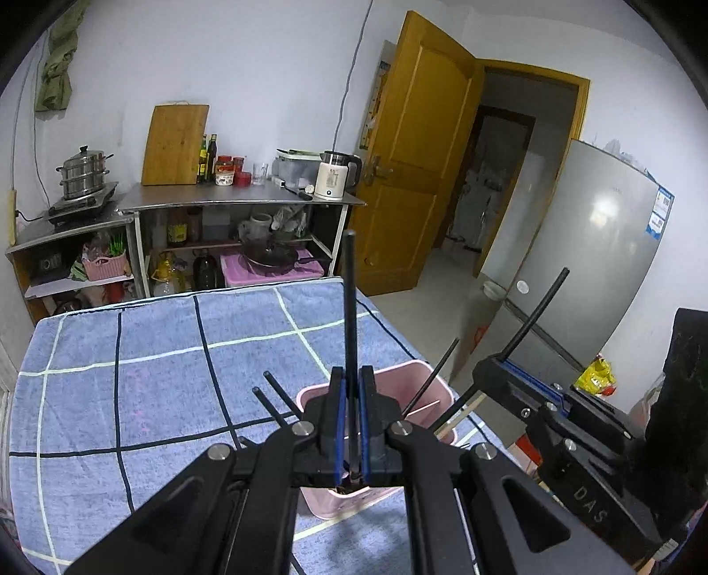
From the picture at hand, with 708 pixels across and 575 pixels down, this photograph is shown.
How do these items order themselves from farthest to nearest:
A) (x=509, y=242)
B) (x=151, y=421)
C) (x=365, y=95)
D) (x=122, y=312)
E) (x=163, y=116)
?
(x=509, y=242) → (x=365, y=95) → (x=163, y=116) → (x=122, y=312) → (x=151, y=421)

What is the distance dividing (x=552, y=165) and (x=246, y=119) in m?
2.672

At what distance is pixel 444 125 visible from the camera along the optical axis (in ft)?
4.583

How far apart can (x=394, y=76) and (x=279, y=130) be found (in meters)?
0.712

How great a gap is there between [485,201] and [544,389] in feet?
13.469

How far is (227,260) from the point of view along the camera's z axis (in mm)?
1360

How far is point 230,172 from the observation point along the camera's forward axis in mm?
1198

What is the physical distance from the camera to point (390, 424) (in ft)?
0.264

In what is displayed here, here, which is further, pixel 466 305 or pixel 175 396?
pixel 466 305

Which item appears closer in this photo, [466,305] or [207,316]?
[207,316]

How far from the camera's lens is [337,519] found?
0.772ft

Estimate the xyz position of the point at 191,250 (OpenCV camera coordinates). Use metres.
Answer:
(-0.901, -0.304, 1.343)

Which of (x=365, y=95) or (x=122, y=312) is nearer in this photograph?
(x=122, y=312)

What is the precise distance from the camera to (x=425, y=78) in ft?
3.672

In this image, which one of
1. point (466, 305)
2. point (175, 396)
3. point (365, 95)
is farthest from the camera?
point (466, 305)

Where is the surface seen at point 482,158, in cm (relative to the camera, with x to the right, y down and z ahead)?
(176.9, -195.3, 295.6)

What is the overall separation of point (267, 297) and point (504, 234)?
283.4cm

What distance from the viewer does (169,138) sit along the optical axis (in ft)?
3.130

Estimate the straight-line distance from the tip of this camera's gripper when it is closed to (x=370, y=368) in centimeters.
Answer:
1.7

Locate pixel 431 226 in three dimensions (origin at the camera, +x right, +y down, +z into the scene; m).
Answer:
(0.608, -0.582, 1.918)

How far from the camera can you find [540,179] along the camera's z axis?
2034 millimetres

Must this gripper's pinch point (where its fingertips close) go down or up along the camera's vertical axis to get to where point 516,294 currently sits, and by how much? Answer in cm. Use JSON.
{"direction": "up", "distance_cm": 7.6}

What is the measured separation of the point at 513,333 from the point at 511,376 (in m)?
1.106

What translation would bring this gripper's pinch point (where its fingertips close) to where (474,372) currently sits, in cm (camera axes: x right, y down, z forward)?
(6.9, 0.3, 0.5)

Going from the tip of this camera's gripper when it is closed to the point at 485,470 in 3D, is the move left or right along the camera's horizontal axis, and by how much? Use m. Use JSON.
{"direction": "right", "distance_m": 0.036}

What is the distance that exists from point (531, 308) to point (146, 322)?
1238 millimetres

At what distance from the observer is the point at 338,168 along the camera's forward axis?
1.168 metres
